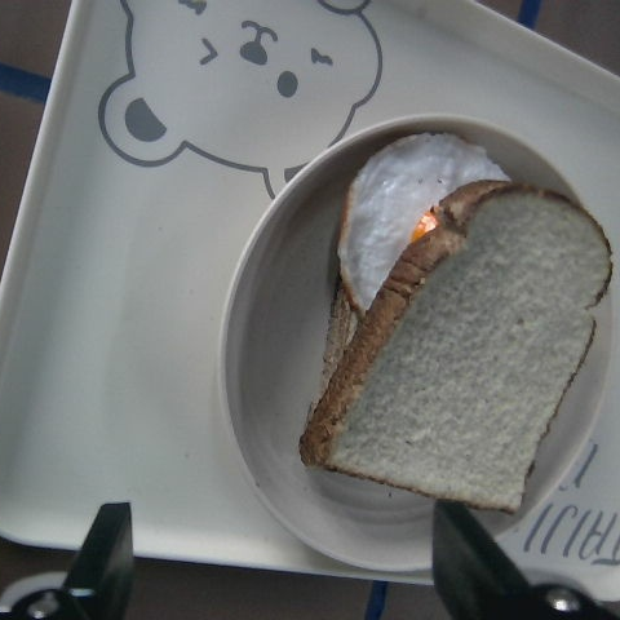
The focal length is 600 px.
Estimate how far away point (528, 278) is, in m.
0.240
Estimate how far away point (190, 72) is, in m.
0.235
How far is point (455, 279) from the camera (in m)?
0.230
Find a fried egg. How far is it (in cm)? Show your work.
Pixel: (404, 180)
Edge pixels: (340, 259), (468, 142)
Apparent size = √((468 - 340)² + (259 - 142)²) = 173 px
Real size ≈ 7.3 cm
Distance from the camera = focal length · real size / apparent size = 600 · 7.3 / 173 = 25.3 cm
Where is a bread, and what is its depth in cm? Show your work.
Pixel: (451, 377)
Edge pixels: (399, 486), (531, 187)
Apparent size = √((531 - 399)² + (486 - 187)²) = 327 px
Real size ≈ 13.0 cm
Distance from the camera = focal length · real size / apparent size = 600 · 13.0 / 327 = 23.9 cm
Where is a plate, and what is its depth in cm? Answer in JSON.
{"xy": [373, 526], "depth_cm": 28.7}
